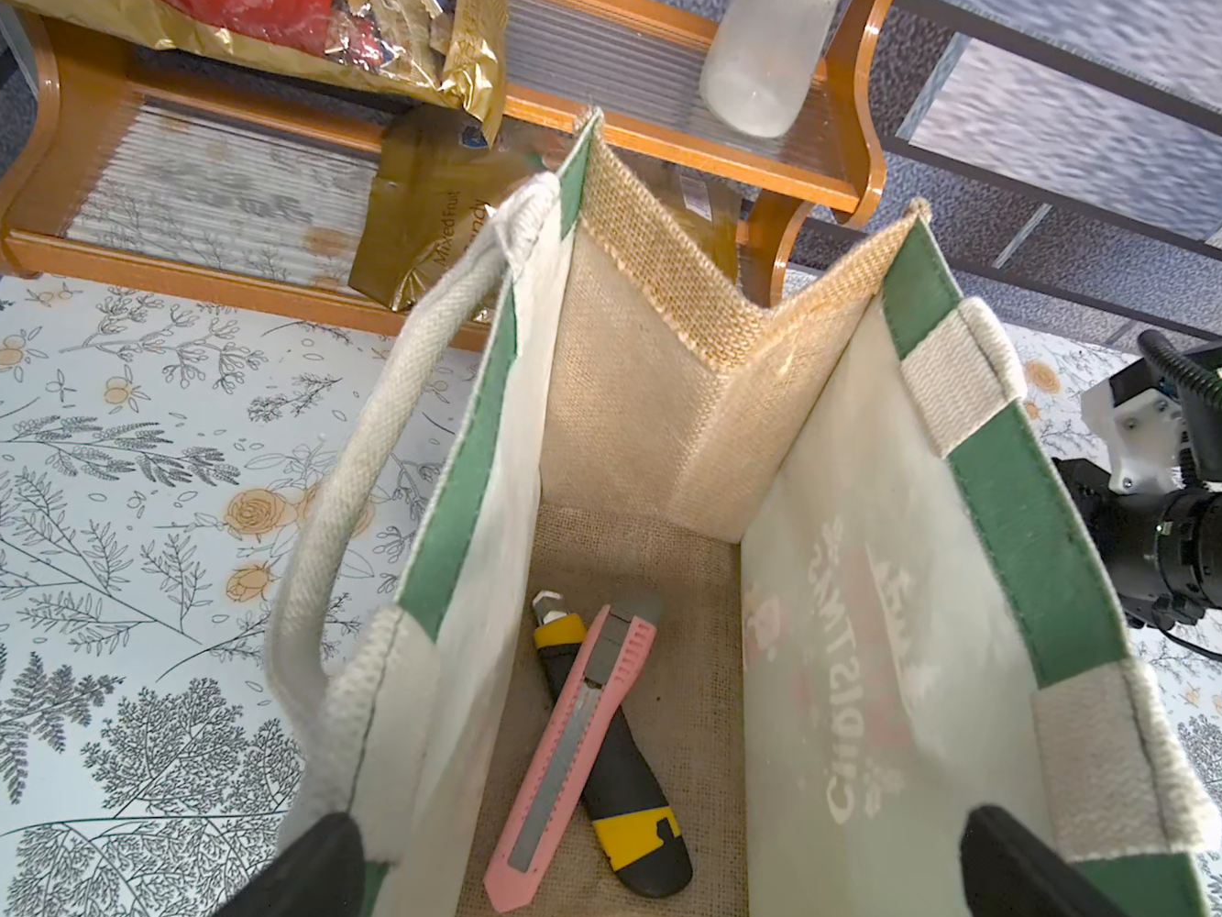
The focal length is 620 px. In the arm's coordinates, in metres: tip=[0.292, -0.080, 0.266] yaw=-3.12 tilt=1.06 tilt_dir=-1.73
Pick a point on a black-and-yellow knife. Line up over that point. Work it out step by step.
Black-and-yellow knife: at (636, 823)
Spot straight below the gripper: (510, 878)
Offset right in the image ≈ 0.057 m
Offset up in the image ≈ 0.022 m
Image right, in the arm's axes = (cos(yaw), sin(yaw)) = (cos(-3.12), sin(-3.12)) = (-1.000, -0.022)
Image up, in the arm's axes = (-sin(yaw), cos(yaw)) = (0.022, -1.000)
Move = offset right × image right + offset up × image up = 0.057 × (-1.000, -0.022) + 0.022 × (0.022, -1.000) = (-0.057, -0.023) m
Goal = tip + move = (0.292, -0.080) + (-0.057, -0.023) = (0.235, -0.103) m
Length of the move = √((-0.057)² + (-0.023)²) = 0.061 m
Lined up to begin with (within 0.02 m)? 0.061 ≥ 0.02, so no
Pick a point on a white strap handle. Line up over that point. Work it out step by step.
White strap handle: at (501, 247)
Spot straight below the gripper: (510, 878)
Offset right in the image ≈ -0.038 m
Offset up in the image ≈ 0.127 m
Image right, in the arm's axes = (cos(yaw), sin(yaw)) = (cos(-3.12), sin(-3.12)) = (-1.000, -0.022)
Image up, in the arm's axes = (-sin(yaw), cos(yaw)) = (0.022, -1.000)
Move = offset right × image right + offset up × image up = -0.038 × (-1.000, -0.022) + 0.127 × (0.022, -1.000) = (0.041, -0.126) m
Goal = tip + move = (0.292, -0.080) + (0.041, -0.126) = (0.333, -0.206) m
Length of the move = √(0.041² + (-0.126)²) = 0.133 m
Lined up to begin with (within 0.02 m)? 0.133 ≥ 0.02, so no
